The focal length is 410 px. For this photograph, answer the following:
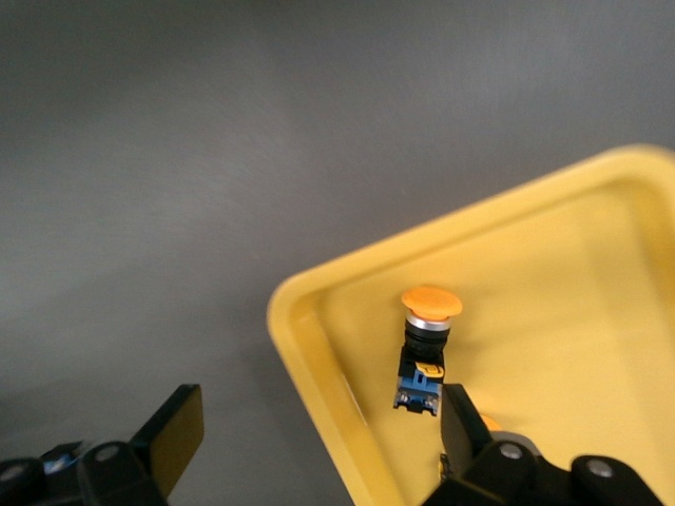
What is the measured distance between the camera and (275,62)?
0.888 ft

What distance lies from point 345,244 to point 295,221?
0.129ft

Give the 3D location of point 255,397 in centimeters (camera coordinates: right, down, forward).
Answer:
(-7.0, 11.9, 33.9)

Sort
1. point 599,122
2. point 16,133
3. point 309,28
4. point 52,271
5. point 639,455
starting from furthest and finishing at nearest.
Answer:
point 52,271 > point 16,133 > point 639,455 > point 309,28 > point 599,122

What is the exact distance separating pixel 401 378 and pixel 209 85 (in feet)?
0.785

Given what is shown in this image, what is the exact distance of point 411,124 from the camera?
10.34 inches

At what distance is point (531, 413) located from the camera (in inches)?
11.48

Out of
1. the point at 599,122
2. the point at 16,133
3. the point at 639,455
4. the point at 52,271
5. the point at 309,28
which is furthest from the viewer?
the point at 52,271

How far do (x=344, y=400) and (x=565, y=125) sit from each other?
238 millimetres

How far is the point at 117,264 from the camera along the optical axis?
13.16 inches

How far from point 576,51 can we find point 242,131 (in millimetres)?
215

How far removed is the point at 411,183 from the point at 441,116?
0.151 feet

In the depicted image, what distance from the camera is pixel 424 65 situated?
0.253 m

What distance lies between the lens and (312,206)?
0.289m

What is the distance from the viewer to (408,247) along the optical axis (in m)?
0.253

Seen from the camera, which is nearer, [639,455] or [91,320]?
[639,455]

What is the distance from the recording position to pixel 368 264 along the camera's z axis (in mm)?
261

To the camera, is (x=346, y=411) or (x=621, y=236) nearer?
(x=621, y=236)

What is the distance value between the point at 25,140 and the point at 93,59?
0.092 meters

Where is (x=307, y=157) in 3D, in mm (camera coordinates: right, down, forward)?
(-23, -67, 281)

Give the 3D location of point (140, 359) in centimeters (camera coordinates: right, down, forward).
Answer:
(-17.4, 9.2, 35.3)

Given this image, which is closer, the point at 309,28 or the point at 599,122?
the point at 599,122

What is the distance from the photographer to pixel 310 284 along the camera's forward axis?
27.1cm
